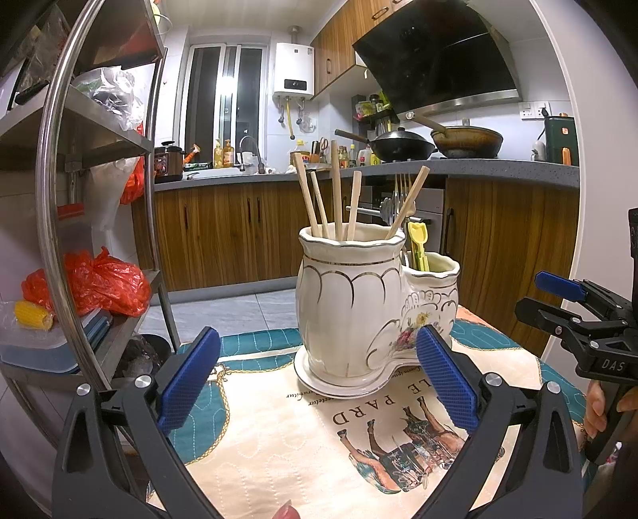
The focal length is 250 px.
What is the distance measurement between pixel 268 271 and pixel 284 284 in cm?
15.4

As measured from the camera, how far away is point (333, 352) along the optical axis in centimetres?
18.5

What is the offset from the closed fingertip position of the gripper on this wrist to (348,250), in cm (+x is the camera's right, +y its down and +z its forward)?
(2.2, -4.2, 3.0)

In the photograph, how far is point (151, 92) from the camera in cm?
53.3

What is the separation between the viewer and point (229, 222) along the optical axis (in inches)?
57.10

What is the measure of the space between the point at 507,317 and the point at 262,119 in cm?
220.3

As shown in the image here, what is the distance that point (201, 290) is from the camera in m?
1.492

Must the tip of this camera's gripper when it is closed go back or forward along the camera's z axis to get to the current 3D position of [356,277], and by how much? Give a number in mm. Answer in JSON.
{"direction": "forward", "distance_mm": 36}

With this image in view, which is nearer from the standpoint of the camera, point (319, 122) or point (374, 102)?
point (374, 102)

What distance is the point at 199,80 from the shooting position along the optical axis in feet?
5.236

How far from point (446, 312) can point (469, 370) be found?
0.159 m

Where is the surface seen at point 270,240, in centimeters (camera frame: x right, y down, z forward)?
(-29.6, -13.7, 157.9)

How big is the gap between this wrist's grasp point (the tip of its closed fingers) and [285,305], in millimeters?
1405

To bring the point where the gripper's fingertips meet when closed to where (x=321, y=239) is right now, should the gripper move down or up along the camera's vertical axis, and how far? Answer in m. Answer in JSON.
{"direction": "up", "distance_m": 0.050}

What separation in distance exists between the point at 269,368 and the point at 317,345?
90mm

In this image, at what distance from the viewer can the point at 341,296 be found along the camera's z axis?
169mm

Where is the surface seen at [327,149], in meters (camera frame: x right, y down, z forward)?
(0.090, -0.906, 1.854)

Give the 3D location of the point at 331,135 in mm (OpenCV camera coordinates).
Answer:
(124, -1035, 1833)

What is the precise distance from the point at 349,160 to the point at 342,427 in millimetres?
1888

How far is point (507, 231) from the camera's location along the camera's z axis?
0.458 metres

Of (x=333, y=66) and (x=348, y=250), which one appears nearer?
(x=348, y=250)

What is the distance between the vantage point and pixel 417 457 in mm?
134

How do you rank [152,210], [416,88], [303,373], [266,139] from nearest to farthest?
[303,373] → [152,210] → [416,88] → [266,139]

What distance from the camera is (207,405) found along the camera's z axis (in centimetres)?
18.7

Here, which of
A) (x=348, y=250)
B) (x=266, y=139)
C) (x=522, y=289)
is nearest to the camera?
(x=348, y=250)

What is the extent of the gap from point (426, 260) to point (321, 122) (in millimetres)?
2032

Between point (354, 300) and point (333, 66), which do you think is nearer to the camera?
point (354, 300)
